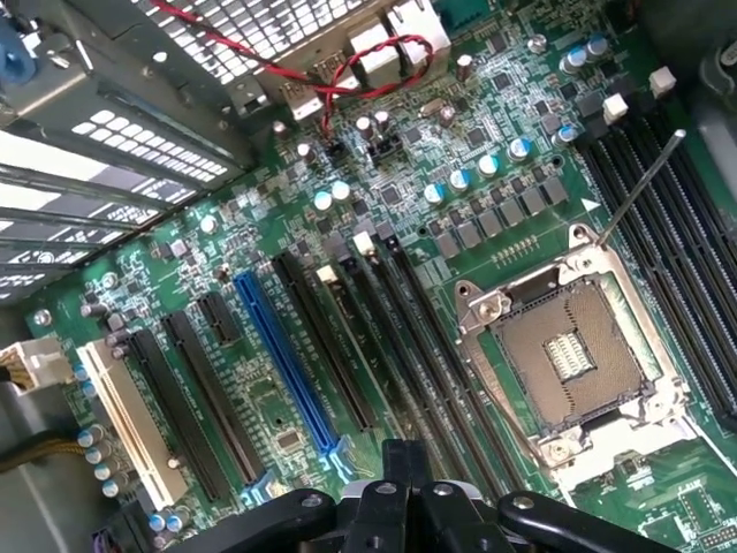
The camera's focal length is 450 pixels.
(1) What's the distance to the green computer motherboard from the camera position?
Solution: ~21.5 centimetres
